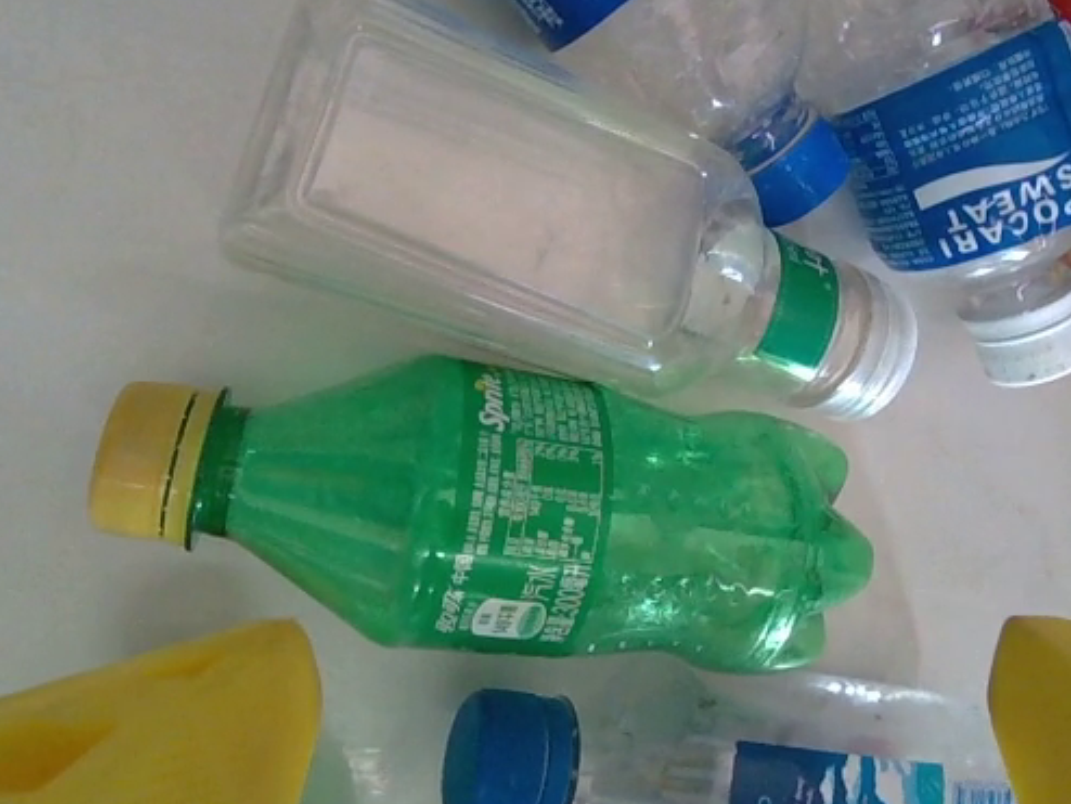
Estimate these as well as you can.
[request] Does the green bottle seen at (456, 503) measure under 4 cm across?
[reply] No
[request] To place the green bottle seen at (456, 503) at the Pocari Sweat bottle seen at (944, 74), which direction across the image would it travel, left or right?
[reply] Right
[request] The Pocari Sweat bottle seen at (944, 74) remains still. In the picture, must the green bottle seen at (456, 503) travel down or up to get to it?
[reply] Up
